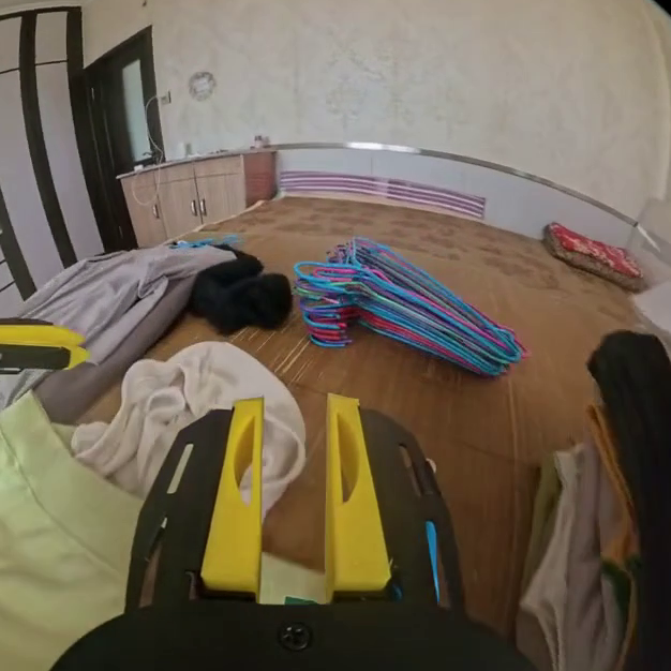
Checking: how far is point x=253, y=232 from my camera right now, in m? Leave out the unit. 1.202
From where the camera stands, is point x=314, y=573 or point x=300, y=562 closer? point x=314, y=573
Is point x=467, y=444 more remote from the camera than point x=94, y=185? No.
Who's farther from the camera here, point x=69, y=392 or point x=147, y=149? point x=147, y=149
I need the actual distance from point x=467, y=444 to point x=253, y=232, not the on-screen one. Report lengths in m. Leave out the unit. 1.135
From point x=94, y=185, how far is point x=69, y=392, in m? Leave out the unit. 3.260
